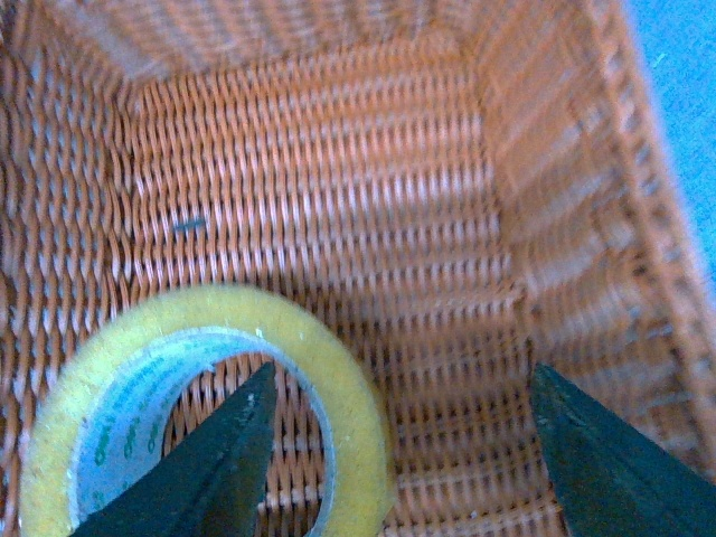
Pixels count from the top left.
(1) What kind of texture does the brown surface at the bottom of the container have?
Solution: A woven, ribbed texture
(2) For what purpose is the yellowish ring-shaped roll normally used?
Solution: Sticking or sealing things
(3) What's the range from the camera to the tape at [336, 403] in cm? Just the number.
Solution: 12.3
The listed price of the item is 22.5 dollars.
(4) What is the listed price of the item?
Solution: 22.5 dollars
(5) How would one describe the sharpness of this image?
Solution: Slightly blurry
